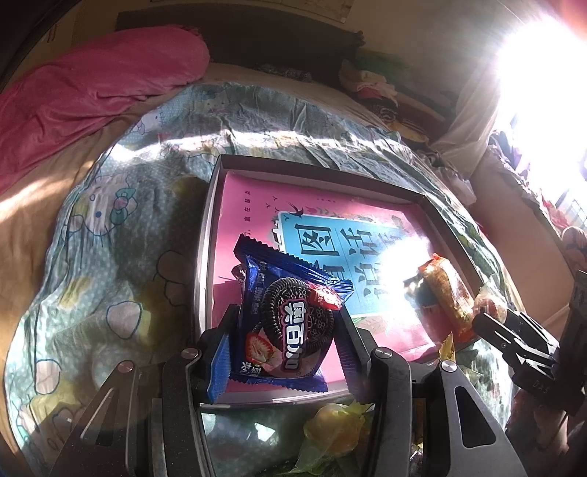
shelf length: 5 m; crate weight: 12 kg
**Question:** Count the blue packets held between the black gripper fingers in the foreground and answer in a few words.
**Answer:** One packet

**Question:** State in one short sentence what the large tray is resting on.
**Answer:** The tray is resting on a patterned cloth.

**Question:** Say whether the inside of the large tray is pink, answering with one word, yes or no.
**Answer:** Yes

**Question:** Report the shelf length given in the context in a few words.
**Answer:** 5 m

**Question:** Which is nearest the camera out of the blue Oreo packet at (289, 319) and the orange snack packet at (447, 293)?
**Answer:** the blue Oreo packet

